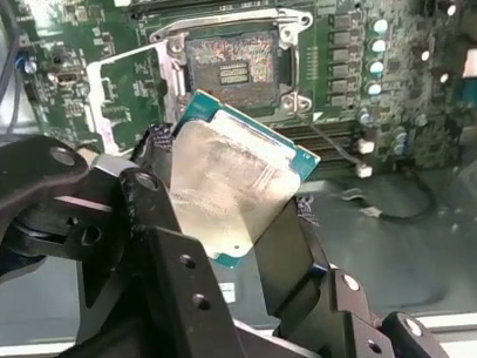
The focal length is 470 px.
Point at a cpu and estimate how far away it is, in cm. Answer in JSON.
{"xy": [230, 187], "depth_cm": 14.6}
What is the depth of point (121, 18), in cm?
29.1
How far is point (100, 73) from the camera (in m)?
0.311
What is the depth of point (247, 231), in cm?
15.6
